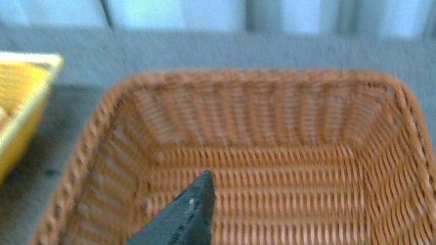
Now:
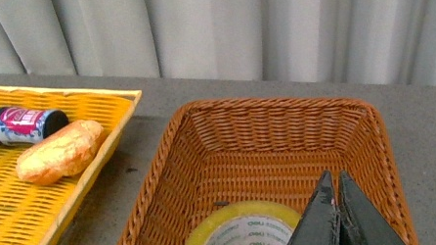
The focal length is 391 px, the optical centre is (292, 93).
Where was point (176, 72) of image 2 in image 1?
[129, 18]
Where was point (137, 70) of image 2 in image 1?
[75, 17]
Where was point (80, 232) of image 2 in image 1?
out of view
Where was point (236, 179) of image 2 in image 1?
hidden
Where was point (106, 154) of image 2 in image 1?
out of view
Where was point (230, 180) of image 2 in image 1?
hidden
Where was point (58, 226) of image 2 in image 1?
out of view
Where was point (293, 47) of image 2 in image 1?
out of view
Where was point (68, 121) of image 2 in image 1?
out of view
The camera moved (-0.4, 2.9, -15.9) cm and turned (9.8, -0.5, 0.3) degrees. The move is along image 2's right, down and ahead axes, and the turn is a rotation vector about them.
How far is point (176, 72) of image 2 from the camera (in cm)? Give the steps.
Same point in image 1: (129, 18)
Lens distortion: small
Without the rotation = (129, 18) rotated by (-9.8, 0.5, -0.3) degrees = (136, 87)
Parallax in x = 136 - 176 = -40 px
Pixels from centre = 136 - 292 = -156 px
Depth = (focal length * move right - pixels from centre * move ahead) / parallax = (391 * (-0.4) - (-156) * (-15.9)) / (-40) = (-156.4 - 2480.4) / (-40) = -2636.8 / (-40) = 65.9 cm
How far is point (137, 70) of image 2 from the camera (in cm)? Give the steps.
Same point in image 1: (75, 17)
Lens distortion: small
Without the rotation = (75, 17) rotated by (-9.8, 0.5, -0.3) degrees = (83, 86)
Parallax in x = 83 - 137 = -54 px
Pixels from centre = 83 - 292 = -209 px
Depth = (focal length * move right - pixels from centre * move ahead) / parallax = (391 * (-0.4) - (-209) * (-15.9)) / (-54) = (-156.4 - 3323.1) / (-54) = -3479.5 / (-54) = 64.4 cm
